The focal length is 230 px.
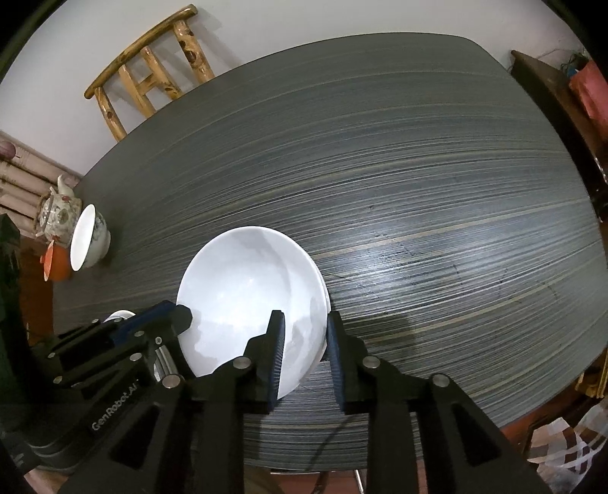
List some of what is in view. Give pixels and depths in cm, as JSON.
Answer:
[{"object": "big white bowl", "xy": [251, 300], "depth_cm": 16.9}]

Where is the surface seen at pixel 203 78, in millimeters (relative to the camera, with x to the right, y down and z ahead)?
(-221, -396, 374)

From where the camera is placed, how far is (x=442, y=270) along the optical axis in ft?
0.571

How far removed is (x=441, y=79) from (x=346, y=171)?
8.68 inches

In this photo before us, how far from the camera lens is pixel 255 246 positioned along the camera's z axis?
0.156 meters

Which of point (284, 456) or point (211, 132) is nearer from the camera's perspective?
point (284, 456)

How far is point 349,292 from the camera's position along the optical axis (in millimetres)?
191

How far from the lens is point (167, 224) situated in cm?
26.3

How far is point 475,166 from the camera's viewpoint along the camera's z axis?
0.181 m

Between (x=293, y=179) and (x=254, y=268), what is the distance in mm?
108

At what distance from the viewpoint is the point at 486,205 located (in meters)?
0.172

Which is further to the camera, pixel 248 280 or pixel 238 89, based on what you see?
pixel 238 89

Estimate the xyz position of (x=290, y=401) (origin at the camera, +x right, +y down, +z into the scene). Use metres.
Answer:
(-0.011, 0.129, 0.182)

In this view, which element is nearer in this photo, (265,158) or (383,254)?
(383,254)

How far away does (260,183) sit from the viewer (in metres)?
0.237

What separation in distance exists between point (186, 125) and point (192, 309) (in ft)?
1.027

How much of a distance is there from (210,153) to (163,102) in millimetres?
461

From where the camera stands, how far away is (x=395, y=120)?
21.4 cm
